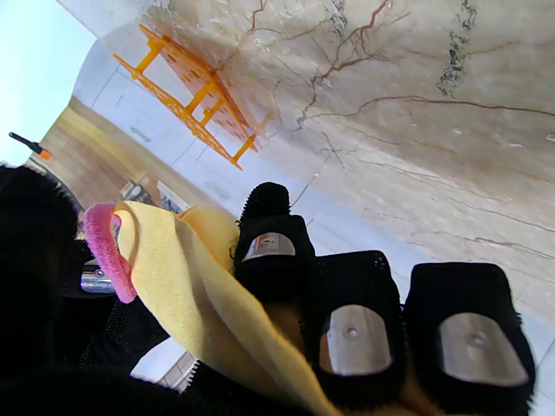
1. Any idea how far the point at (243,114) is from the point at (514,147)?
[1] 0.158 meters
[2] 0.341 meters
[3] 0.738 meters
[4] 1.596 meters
2
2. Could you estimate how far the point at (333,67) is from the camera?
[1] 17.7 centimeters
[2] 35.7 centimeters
1
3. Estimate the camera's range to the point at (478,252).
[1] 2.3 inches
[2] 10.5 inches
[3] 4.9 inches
2
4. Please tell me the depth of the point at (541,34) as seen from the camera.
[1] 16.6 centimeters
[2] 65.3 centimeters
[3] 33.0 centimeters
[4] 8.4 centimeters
4
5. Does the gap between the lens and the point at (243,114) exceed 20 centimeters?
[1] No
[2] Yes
2
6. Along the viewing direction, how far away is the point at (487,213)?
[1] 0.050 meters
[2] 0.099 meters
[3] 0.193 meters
3
